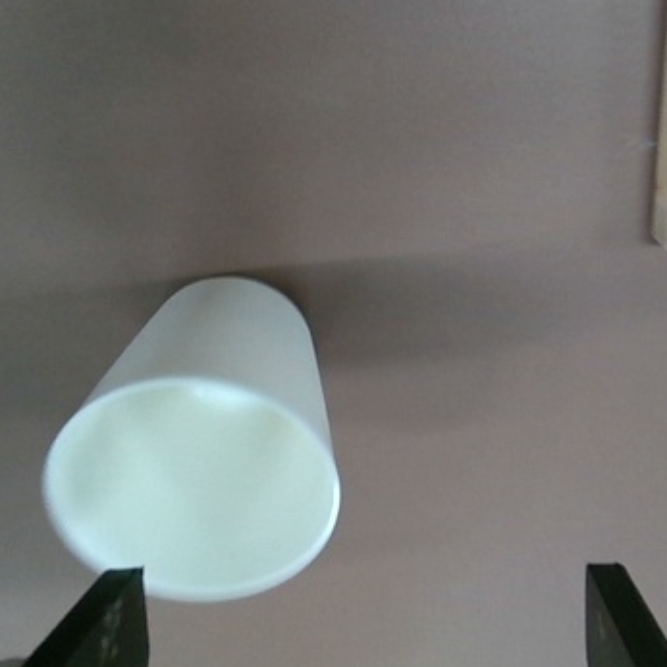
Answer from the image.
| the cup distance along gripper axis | 3.3 inches |
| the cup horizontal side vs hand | left |
